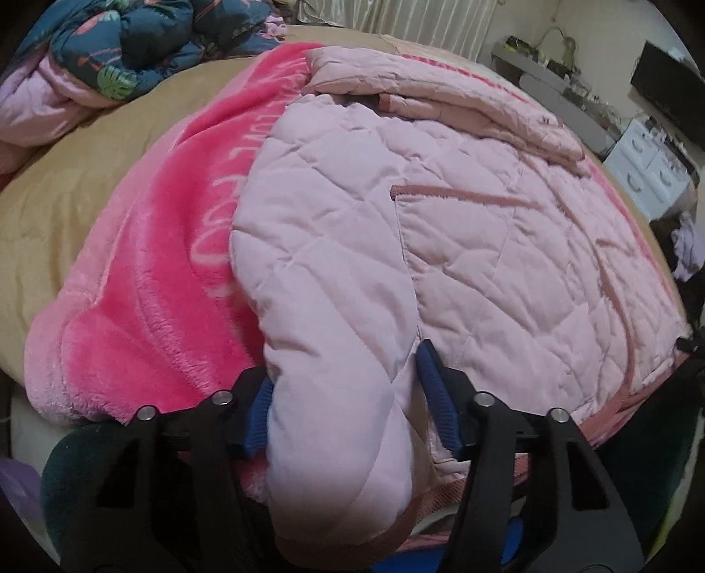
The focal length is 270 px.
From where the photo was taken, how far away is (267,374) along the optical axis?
0.092 metres

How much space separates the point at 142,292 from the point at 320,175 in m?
0.127

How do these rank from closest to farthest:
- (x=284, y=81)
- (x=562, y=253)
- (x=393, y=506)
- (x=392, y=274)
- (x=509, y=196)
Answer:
(x=393, y=506), (x=392, y=274), (x=562, y=253), (x=509, y=196), (x=284, y=81)

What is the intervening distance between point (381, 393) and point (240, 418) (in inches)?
1.91

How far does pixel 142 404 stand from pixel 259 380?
0.059 metres

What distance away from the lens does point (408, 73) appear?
0.816 ft

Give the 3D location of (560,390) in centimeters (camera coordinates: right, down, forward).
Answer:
(12.1, 6.4, 11.3)

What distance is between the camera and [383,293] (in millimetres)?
122

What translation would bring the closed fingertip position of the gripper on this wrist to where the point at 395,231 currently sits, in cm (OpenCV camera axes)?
(2.4, -6.2, 1.6)

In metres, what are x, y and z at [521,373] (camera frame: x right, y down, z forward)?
(0.087, 0.048, 0.114)

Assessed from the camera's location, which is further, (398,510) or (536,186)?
(536,186)

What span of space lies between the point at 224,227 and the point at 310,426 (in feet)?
0.432

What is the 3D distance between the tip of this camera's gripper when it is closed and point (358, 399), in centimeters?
4.8

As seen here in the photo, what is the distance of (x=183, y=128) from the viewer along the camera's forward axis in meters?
0.227

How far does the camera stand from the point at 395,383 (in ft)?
0.356

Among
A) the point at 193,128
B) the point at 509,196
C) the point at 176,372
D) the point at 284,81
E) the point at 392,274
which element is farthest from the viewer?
the point at 284,81

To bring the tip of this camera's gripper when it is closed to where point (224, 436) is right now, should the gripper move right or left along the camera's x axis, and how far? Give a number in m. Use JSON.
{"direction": "left", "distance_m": 0.035}

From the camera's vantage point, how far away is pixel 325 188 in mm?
158

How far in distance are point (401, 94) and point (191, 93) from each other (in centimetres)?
39.6

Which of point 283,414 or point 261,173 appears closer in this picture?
point 283,414

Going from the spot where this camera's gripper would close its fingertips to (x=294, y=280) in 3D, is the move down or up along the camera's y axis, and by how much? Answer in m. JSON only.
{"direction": "up", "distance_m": 0.035}

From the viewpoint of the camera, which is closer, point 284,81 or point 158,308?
point 158,308

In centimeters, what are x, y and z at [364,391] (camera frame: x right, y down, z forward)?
(0.4, 3.7, 8.6)

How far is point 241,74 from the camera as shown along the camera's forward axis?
0.383 m

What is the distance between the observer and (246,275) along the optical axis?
11.2cm

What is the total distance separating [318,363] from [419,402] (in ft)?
0.176

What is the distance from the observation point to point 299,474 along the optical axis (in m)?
0.064
